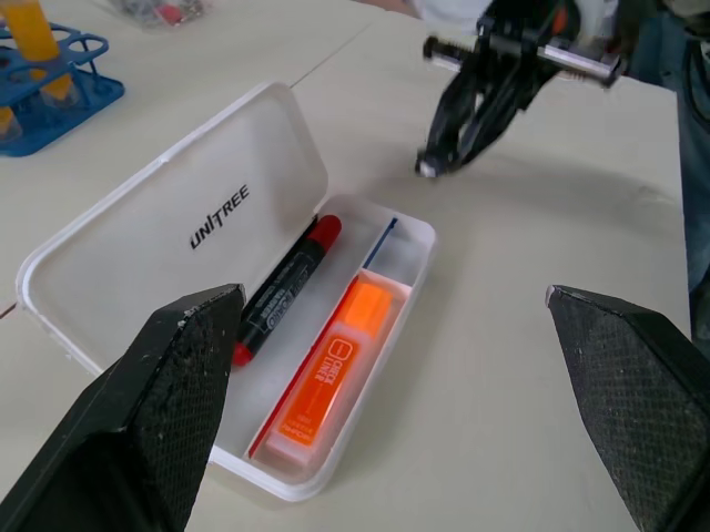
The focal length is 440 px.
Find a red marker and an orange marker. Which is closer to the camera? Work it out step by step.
Red marker: pixel (272, 305), depth ≈ 25.4 cm
Orange marker: pixel (312, 416), depth ≈ 21.7 cm
Compare the depths: 21.7 < 25.4
Answer: orange marker
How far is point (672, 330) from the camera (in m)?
0.070
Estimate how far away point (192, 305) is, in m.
0.079
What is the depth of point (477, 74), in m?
0.248
